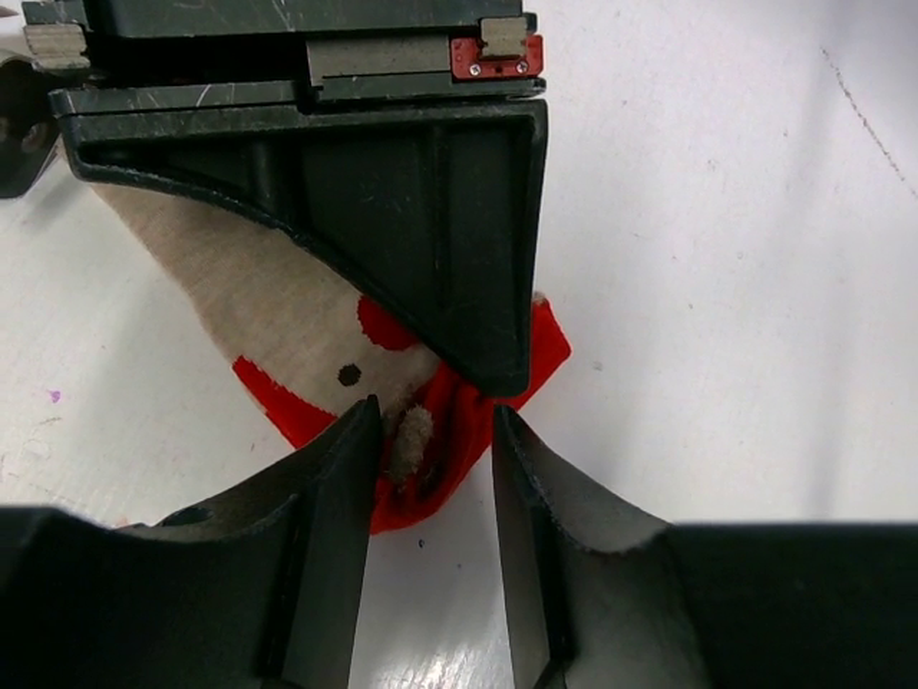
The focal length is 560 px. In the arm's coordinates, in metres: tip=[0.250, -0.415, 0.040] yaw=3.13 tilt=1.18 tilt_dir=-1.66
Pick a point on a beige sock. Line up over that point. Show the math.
Beige sock: pixel (271, 316)
Where the gripper would land: (424, 425)
Gap right in the image ~ -0.047 m
Gap up in the image ~ 0.032 m
Image right, in the arm's axes = (cos(yaw), sin(yaw)) = (cos(3.13), sin(3.13)) = (-1.000, 0.012)
Image up, in the arm's axes = (-sin(yaw), cos(yaw)) = (-0.012, -1.000)
Move = gap right * image right + gap up * image up = -0.047 * (-1.000, 0.012) + 0.032 * (-0.012, -1.000) = (0.047, -0.033) m
Goal = tip + move = (0.250, -0.415) + (0.047, -0.033) = (0.297, -0.448) m
Distance to move = sqrt(0.047**2 + (-0.033)**2) = 0.057 m
Already lined up (within 0.02 m)? 0.057 >= 0.02, so no
